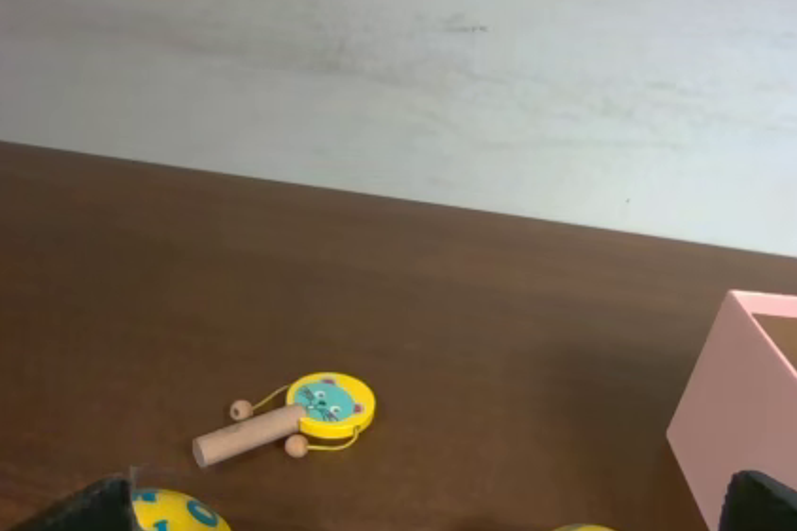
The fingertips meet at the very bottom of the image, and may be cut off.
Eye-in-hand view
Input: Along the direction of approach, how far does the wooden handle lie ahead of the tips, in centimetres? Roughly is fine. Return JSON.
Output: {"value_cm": 17}
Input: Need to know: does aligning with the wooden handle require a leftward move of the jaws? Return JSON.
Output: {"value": true}
